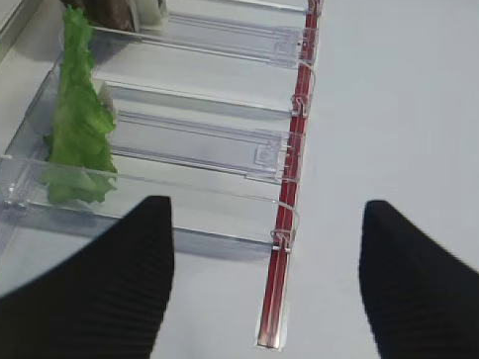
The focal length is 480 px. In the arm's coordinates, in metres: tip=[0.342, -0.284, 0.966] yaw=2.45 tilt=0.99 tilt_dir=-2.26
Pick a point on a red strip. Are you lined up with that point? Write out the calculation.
Red strip: pixel (296, 148)
Spot straight below the gripper: (268, 353)
Gap right in the picture ≈ 0.020 m
Gap up in the picture ≈ 0.133 m
Picture right, in the arm's axes = (cos(yaw), sin(yaw)) = (cos(2.45), sin(2.45)) = (-0.770, 0.638)
Picture up, in the arm's axes = (-sin(yaw), cos(yaw)) = (-0.638, -0.770)
Move = gap right · picture right + gap up · picture up = 0.020 · (-0.770, 0.638) + 0.133 · (-0.638, -0.770) = (-0.100, -0.090) m
New position = tip + move = (0.342, -0.284) + (-0.100, -0.090) = (0.242, -0.374) m
Length of the move = √((-0.100)² + (-0.090)²) = 0.135 m
Lined up (within 0.02 m)? 0.135 ≥ 0.02, so no
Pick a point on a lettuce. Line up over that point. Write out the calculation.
Lettuce: pixel (77, 118)
Spot straight below the gripper: (268, 353)
Gap right in the picture ≈ -0.103 m
Gap up in the picture ≈ 0.103 m
Picture right, in the arm's axes = (cos(yaw), sin(yaw)) = (cos(2.45), sin(2.45)) = (-0.770, 0.638)
Picture up, in the arm's axes = (-sin(yaw), cos(yaw)) = (-0.638, -0.770)
Move = gap right · picture right + gap up · picture up = -0.103 · (-0.770, 0.638) + 0.103 · (-0.638, -0.770) = (0.014, -0.145) m
New position = tip + move = (0.342, -0.284) + (0.014, -0.145) = (0.356, -0.429) m
Length of the move = √(0.014² + (-0.145)²) = 0.146 m
Lined up to begin with (within 0.02 m)? 0.146 ≥ 0.02, so no
